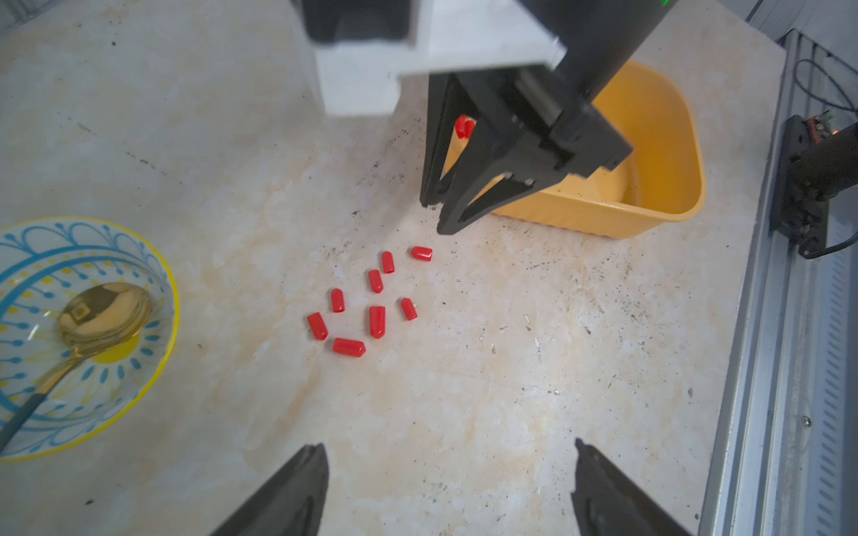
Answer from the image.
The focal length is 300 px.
What's the lateral misalignment of the small patterned bowl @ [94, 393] relative to the jaws? -> Left by 22.0 cm.
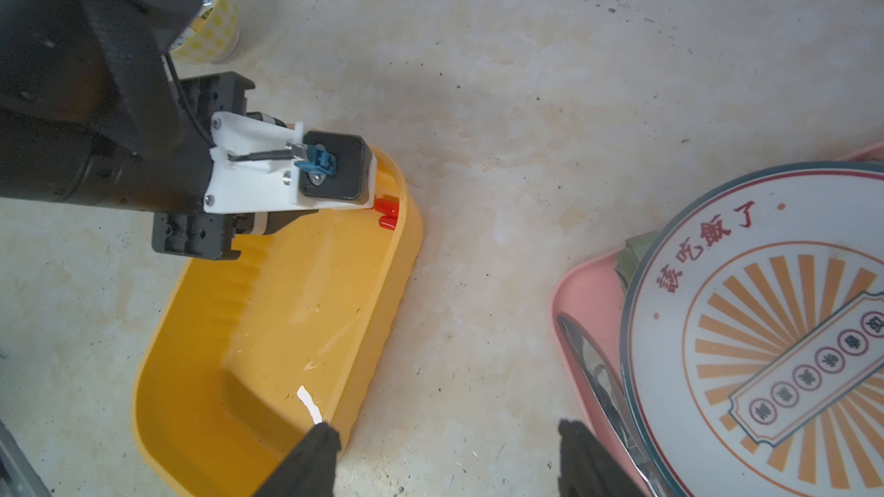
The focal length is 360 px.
What's the lateral misalignment of the pink tray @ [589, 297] relative to the jaws? -> Right by 9.4 cm.
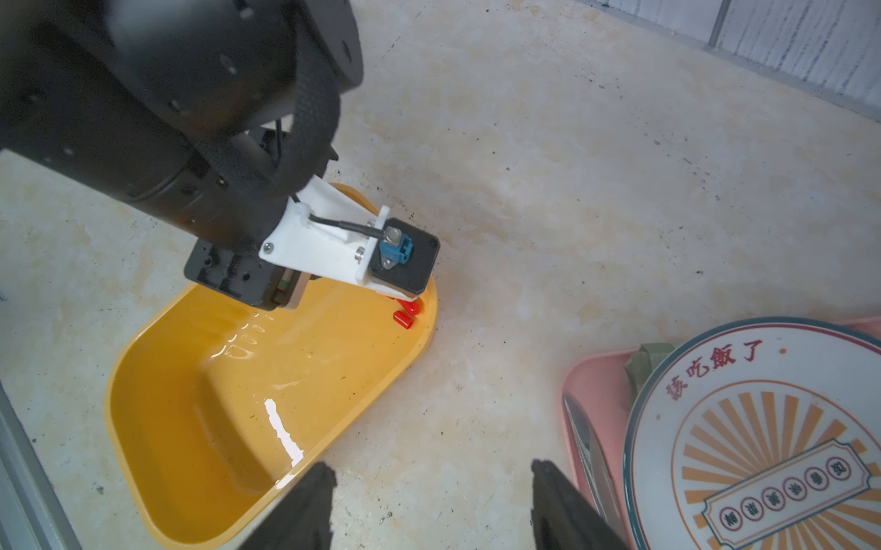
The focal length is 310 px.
What's the lateral misalignment of the pink tray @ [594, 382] relative to the jaws? -> Right by 12.2 cm.
